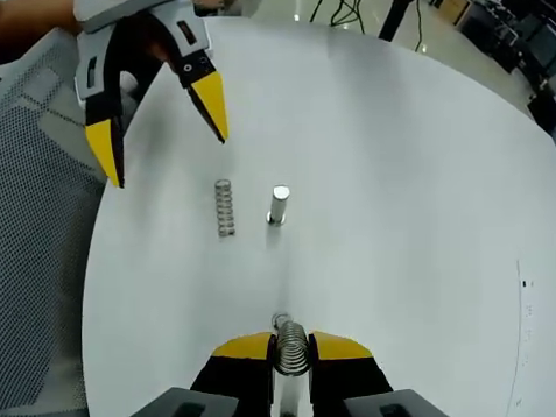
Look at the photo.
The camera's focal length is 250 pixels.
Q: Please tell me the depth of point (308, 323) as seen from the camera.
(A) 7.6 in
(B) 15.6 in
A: (A) 7.6 in
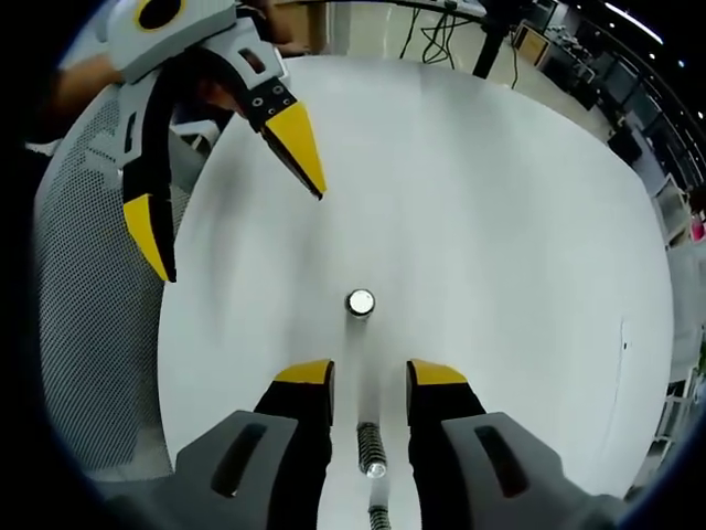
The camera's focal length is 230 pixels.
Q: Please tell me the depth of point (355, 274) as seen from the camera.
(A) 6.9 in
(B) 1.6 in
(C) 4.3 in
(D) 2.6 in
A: (A) 6.9 in
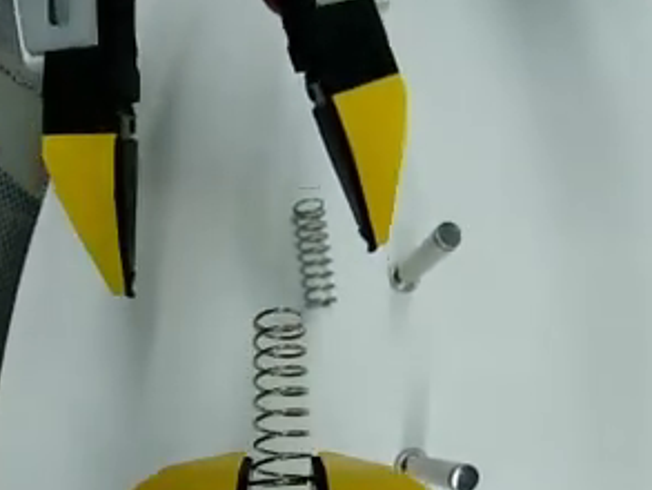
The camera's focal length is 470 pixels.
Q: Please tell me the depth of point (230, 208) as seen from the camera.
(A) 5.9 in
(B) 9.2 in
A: (B) 9.2 in
